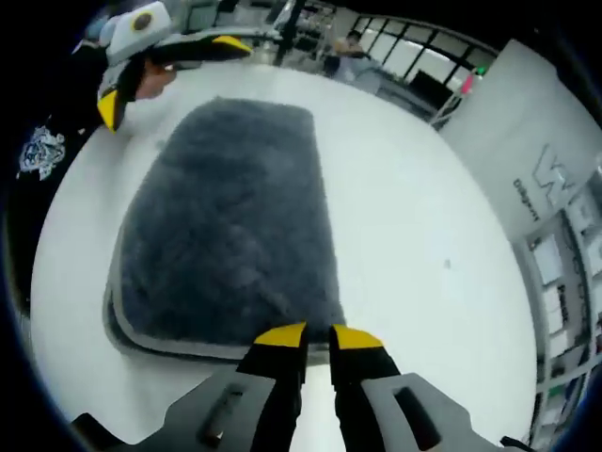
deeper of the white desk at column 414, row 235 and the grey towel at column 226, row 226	the white desk
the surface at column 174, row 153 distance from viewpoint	14.9 centimeters
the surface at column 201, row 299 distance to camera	10.4 centimeters
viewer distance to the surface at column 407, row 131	51.7 centimeters
